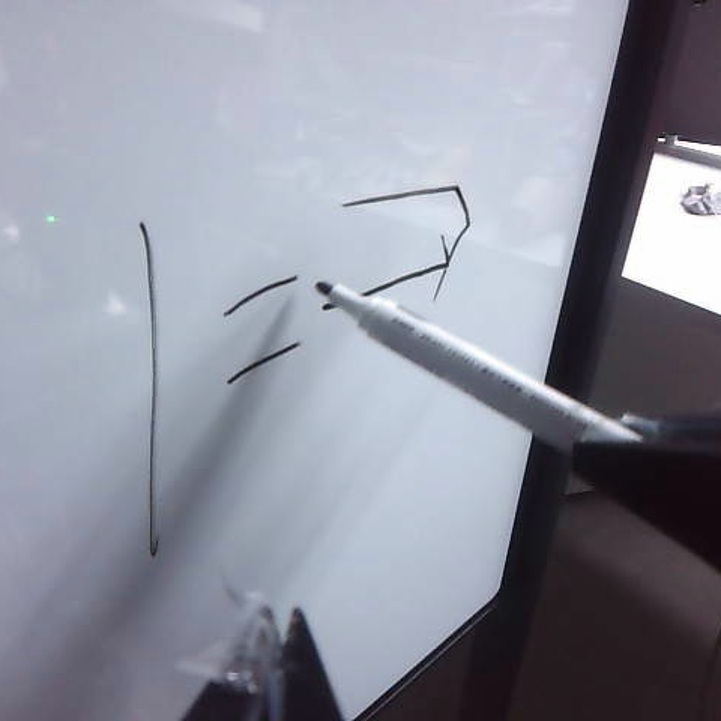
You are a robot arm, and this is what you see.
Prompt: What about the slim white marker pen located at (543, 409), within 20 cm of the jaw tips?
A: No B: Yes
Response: B

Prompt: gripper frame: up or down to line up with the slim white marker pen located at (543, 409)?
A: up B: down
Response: B

